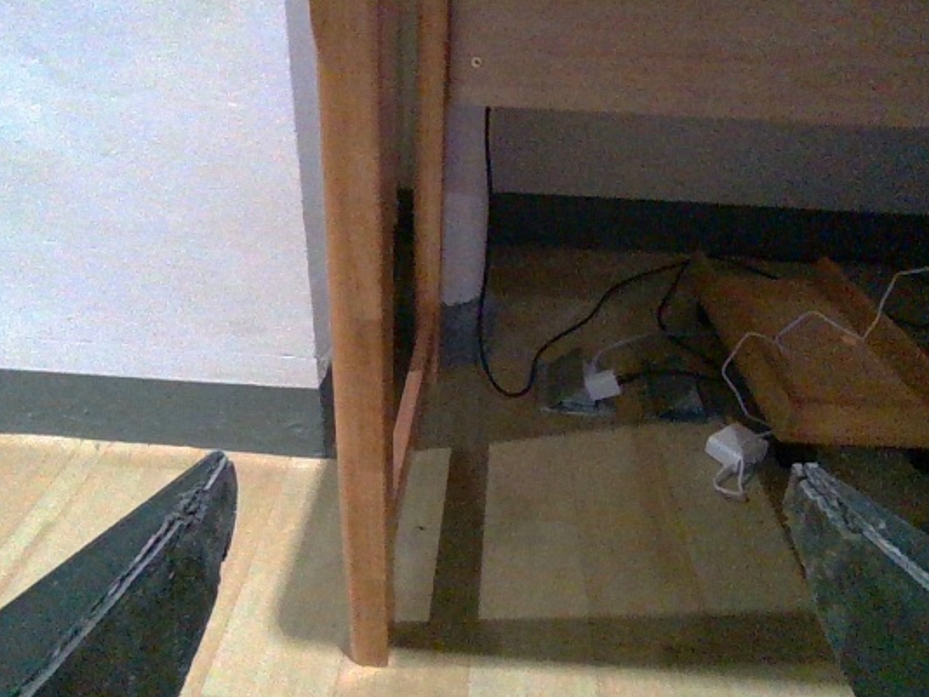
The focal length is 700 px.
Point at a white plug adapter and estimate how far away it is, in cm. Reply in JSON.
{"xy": [736, 445], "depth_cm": 92.4}
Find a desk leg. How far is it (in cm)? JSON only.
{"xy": [348, 296], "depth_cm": 43.8}
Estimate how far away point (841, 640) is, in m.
0.090
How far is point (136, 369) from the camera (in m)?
0.829
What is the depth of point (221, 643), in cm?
66.8
